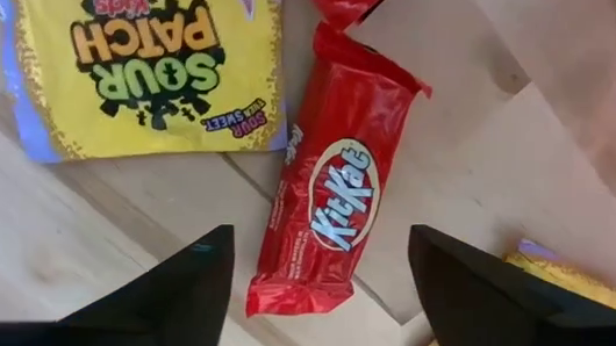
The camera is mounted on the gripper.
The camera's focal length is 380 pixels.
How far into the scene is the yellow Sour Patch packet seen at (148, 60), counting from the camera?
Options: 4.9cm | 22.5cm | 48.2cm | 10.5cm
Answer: 10.5cm
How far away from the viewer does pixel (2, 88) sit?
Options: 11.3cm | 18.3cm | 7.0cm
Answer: 11.3cm
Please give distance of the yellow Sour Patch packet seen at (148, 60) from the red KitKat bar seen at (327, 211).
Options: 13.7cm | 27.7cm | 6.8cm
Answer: 6.8cm
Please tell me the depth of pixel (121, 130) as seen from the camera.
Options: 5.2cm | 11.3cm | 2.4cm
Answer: 11.3cm
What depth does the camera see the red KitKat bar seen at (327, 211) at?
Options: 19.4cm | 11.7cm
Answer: 11.7cm
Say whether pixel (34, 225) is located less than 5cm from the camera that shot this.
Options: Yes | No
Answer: No
